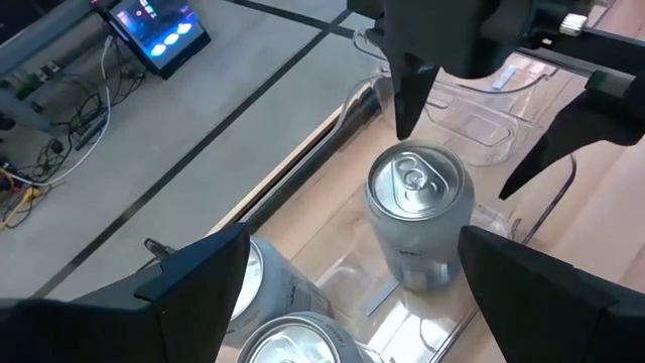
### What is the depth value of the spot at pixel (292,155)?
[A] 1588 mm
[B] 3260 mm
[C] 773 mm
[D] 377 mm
[D] 377 mm

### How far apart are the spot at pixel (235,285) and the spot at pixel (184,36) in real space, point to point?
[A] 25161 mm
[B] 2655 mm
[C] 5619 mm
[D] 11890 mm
[B] 2655 mm

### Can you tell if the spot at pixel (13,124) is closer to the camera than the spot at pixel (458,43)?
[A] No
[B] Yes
[A] No

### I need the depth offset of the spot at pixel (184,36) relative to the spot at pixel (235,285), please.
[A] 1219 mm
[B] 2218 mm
[B] 2218 mm

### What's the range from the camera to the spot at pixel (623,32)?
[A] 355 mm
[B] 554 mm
[A] 355 mm

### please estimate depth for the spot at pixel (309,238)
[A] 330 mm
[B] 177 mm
[A] 330 mm

